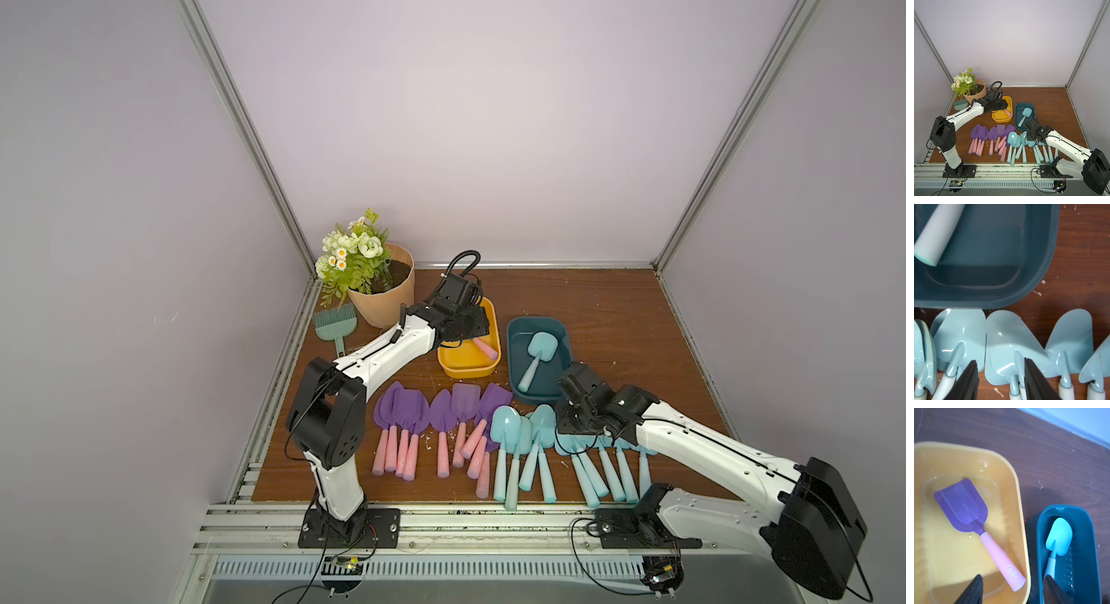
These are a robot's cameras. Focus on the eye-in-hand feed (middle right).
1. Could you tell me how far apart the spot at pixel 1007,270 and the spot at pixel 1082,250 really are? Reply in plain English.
Roughly 10.5cm.
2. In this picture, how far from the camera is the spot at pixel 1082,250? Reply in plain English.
It's roughly 17.2cm from the lens.
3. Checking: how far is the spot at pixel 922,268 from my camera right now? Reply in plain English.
It's roughly 13.9cm from the lens.
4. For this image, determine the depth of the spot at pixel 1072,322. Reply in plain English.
It's roughly 16.1cm from the lens.
